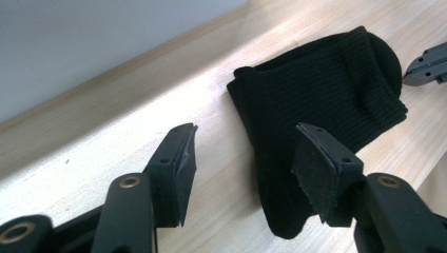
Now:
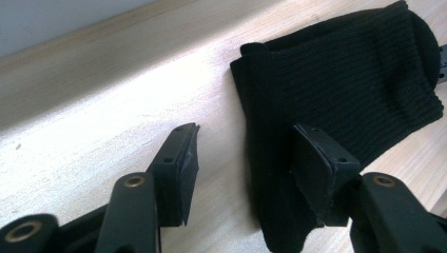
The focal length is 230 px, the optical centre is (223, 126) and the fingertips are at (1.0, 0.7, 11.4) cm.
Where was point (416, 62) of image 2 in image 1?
[377, 75]
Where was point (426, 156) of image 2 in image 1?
[401, 155]
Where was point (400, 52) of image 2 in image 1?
[364, 67]
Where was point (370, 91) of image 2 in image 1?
[344, 99]
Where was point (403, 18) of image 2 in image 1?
[363, 40]
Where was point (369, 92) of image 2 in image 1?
[343, 100]
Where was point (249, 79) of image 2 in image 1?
[244, 93]
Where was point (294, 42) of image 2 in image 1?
[277, 64]
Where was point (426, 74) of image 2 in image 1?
[389, 83]
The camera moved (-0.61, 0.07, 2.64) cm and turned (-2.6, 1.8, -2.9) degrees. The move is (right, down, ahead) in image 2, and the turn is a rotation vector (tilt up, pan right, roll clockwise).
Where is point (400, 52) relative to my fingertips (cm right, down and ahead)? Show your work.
Same point in image 1: (364, 67)
Lens distortion: small
With the camera's turn undone = (364, 67) rotated by (2.6, -1.8, 2.9) degrees = (359, 64)
Parallax in x = 359 - 400 = -41 px
Pixels from centre = 359 - 223 = 136 px
Depth = (focal length * move right - pixels from centre * move ahead) / parallax = (230 * (-0.61) - 136 * 2.64) / (-41) = (-140.3 - 359.04) / (-41) = -499.34 / (-41) = 12.2 cm
Right of the camera = (x - centre x) * depth / focal length = (400 - 223) * 12.2 / 230 = 9.4 cm
Down from the camera = (y - centre y) * depth / focal length = (52 - 126) * 12.2 / 230 = -3.9 cm
Offset = (right, down, depth) - fingertips = (9.4, -3.9, 12.2) - (1.0, 0.7, 11.4) = (8.4, -4.6, 0.8) cm
Would the fingertips close on that exact spot? no
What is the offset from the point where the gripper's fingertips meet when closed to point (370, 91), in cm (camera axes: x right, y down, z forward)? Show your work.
Same point in image 1: (344, 99)
Lens distortion: small
With the camera's turn undone = (344, 99) rotated by (2.6, -1.8, 2.9) degrees = (337, 95)
Parallax in x = 337 - 370 = -33 px
Pixels from centre = 337 - 223 = 114 px
Depth = (focal length * move right - pixels from centre * move ahead) / parallax = (230 * (-0.61) - 114 * 2.64) / (-33) = (-140.3 - 300.96) / (-33) = -441.26 / (-33) = 13.4 cm
Right of the camera = (x - centre x) * depth / focal length = (370 - 223) * 13.4 / 230 = 8.6 cm
Down from the camera = (y - centre y) * depth / focal length = (91 - 126) * 13.4 / 230 = -2.0 cm
Offset = (right, down, depth) - fingertips = (8.6, -2.0, 13.4) - (1.0, 0.7, 11.4) = (7.6, -2.7, 2.0) cm
Would the fingertips close on that exact spot? no
